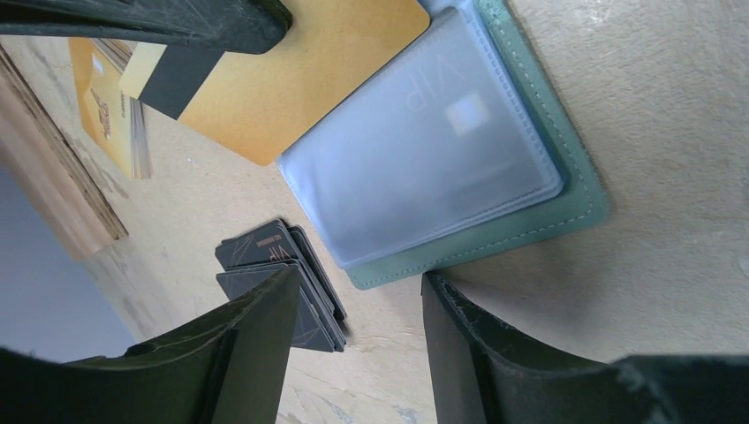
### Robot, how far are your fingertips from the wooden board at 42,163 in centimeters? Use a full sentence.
The gap between the jaw tips and the wooden board at 42,163 is about 37 cm.

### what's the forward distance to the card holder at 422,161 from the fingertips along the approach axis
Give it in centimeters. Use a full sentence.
Ignoring sideways offset, the card holder at 422,161 is ahead of the fingertips along the approach axis by 1 cm.

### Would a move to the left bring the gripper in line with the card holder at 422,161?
no

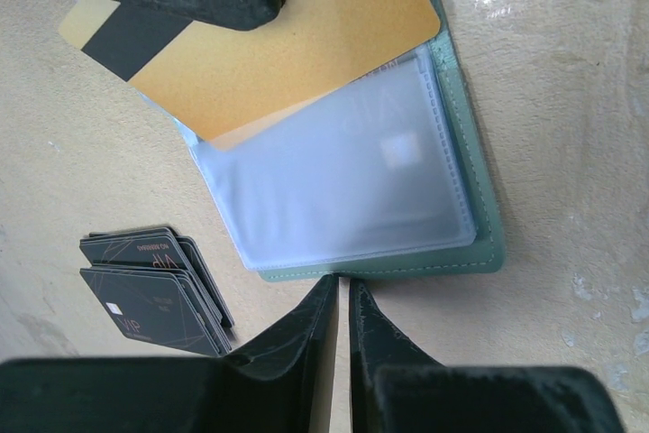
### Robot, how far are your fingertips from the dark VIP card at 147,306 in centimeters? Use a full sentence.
The gap between the jaw tips and the dark VIP card at 147,306 is about 13 cm.

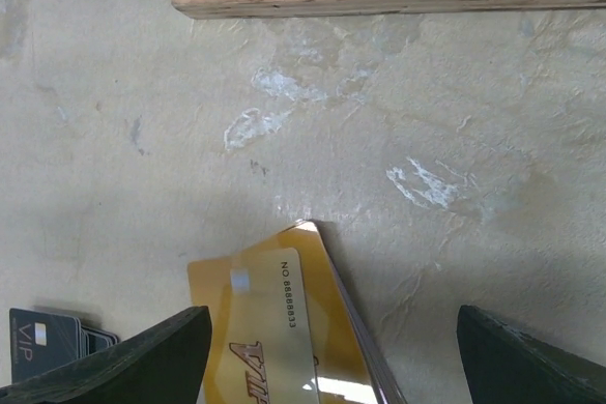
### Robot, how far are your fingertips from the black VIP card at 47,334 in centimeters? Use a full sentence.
The gap between the jaw tips and the black VIP card at 47,334 is about 17 cm.

